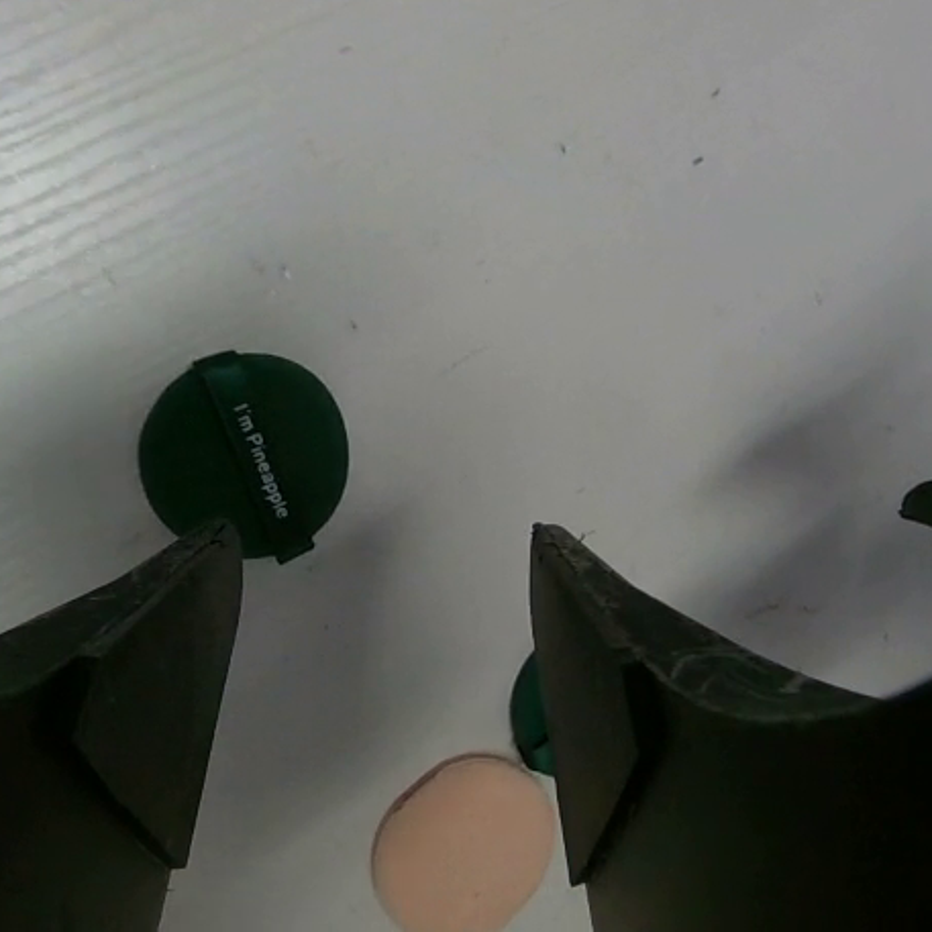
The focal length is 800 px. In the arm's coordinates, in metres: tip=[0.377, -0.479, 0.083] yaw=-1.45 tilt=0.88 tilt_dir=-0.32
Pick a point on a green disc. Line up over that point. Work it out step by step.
Green disc: at (243, 441)
Spot straight below the gripper: (285, 494)
Error right in the picture ≈ -0.010 m
Error up in the picture ≈ 0.014 m
Picture right, in the arm's axes = (cos(yaw), sin(yaw)) = (cos(-1.45), sin(-1.45)) = (0.121, -0.993)
Picture up, in the arm's axes = (-sin(yaw), cos(yaw)) = (0.993, 0.121)
Move = error right × picture right + error up × picture up = -0.010 × (0.121, -0.993) + 0.014 × (0.993, 0.121) = (0.013, 0.012) m
Target = tip + move = (0.377, -0.479) + (0.013, 0.012) = (0.390, -0.467) m
Distance to move = √(0.013² + 0.012²) = 0.018 m
Lined up already (within 0.02 m)? 0.018 < 0.02, so yes
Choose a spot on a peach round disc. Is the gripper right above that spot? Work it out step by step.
Peach round disc: at (463, 841)
Spot straight below the gripper: (285, 494)
Error right in the picture ≈ 0.057 m
Error up in the picture ≈ -0.112 m
Picture right, in the arm's axes = (cos(yaw), sin(yaw)) = (cos(-1.45), sin(-1.45)) = (0.121, -0.993)
Picture up, in the arm's axes = (-sin(yaw), cos(yaw)) = (0.993, 0.121)
Move = error right × picture right + error up × picture up = 0.057 × (0.121, -0.993) + (-0.112) × (0.993, 0.121) = (-0.104, -0.070) m
Target = tip + move = (0.377, -0.479) + (-0.104, -0.070) = (0.273, -0.549) m
Distance to move = √((-0.104)² + (-0.070)²) = 0.125 m
Lined up (within 0.02 m)? 0.125 ≥ 0.02, so no
